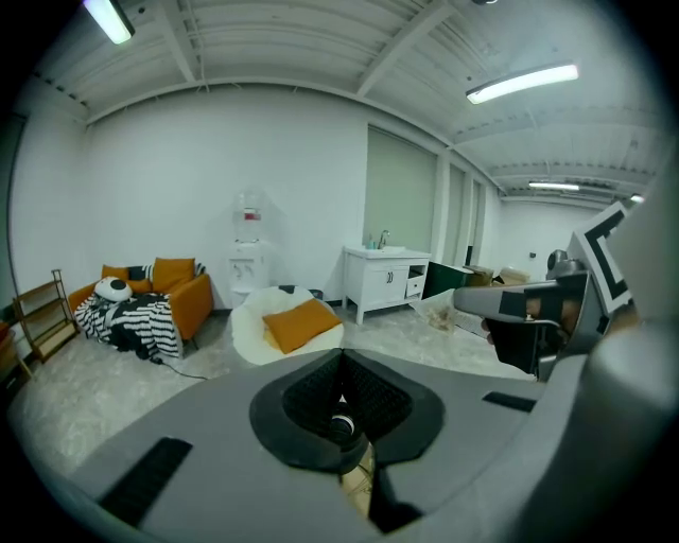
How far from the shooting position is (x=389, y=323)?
1.738 meters

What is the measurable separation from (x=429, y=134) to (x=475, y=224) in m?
2.566

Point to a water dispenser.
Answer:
[247, 256]

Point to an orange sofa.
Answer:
(176,290)

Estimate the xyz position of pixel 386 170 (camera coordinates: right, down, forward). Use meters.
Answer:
(0.641, -1.423, 2.021)

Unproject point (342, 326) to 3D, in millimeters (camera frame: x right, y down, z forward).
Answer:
(6, 484, 1342)

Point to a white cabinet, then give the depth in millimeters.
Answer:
(384, 281), 1704 millimeters

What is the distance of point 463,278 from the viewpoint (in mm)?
1980

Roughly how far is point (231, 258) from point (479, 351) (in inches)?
98.19

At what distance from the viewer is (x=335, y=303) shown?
6.895 feet

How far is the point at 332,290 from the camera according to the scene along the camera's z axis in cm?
203.4

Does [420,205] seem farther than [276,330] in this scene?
Yes

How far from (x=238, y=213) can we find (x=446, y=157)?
337.4 centimetres

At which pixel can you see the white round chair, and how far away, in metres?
(255,319), 1.106 metres

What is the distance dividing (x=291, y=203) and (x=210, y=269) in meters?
1.132

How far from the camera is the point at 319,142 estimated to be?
60.53 inches

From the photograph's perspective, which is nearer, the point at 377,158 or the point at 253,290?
the point at 253,290

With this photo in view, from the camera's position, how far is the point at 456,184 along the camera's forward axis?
267.3cm

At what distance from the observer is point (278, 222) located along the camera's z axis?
1.606 metres

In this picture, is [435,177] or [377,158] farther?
[435,177]

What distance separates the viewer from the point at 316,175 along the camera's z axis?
1628mm
